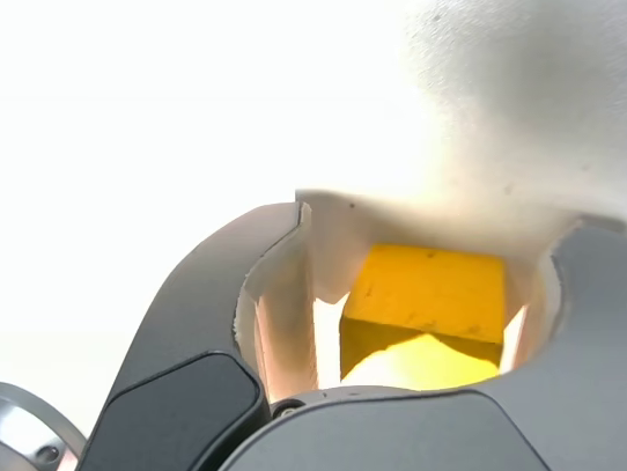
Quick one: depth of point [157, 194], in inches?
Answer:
Its depth is about 6.5in.
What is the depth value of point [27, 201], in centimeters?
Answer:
Around 19.3cm.
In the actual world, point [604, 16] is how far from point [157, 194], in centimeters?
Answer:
Roughly 14.1cm in a straight line.
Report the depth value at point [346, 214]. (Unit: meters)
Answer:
That's 0.143m.
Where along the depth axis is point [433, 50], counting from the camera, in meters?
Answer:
It's roughly 0.113m from the lens.
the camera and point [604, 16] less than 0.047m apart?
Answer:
No
